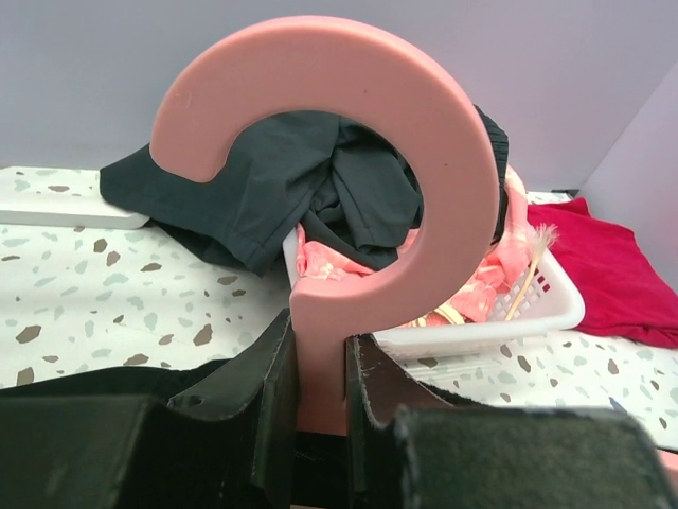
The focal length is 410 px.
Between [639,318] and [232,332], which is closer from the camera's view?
[232,332]

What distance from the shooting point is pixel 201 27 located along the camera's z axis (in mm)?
450

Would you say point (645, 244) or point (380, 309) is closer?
point (380, 309)

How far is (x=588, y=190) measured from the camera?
77.2 centimetres

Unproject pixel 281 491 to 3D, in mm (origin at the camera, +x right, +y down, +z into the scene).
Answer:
(-15, 56, 98)

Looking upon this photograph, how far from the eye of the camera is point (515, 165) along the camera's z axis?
0.705 meters

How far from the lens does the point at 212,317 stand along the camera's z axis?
0.395 m

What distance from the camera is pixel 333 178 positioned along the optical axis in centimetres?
41.8

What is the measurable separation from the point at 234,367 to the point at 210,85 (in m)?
0.061

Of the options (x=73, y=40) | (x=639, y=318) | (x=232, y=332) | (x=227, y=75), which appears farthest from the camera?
(x=639, y=318)

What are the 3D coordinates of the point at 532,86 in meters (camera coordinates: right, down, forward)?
(0.273, -0.251, 0.600)

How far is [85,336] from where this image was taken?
35.3 cm

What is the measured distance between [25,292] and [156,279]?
10.9cm

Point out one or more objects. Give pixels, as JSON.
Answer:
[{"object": "hanger", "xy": [451, 148]}]

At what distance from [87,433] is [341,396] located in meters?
0.101

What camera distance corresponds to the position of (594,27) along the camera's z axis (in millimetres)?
556

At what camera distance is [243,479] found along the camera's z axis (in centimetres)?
6.8

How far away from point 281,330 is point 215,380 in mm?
37
